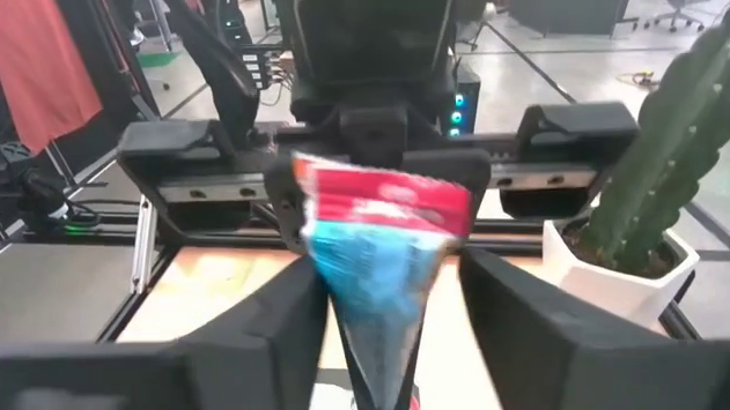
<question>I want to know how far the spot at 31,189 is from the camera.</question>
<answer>roughly 59.8 centimeters</answer>
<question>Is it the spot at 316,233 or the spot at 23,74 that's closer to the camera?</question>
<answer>the spot at 316,233</answer>
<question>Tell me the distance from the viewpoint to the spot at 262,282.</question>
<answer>roughly 57.2 centimeters</answer>
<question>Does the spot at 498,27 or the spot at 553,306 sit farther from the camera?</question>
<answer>the spot at 498,27</answer>
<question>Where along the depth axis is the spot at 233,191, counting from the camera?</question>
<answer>roughly 14.9 centimeters</answer>
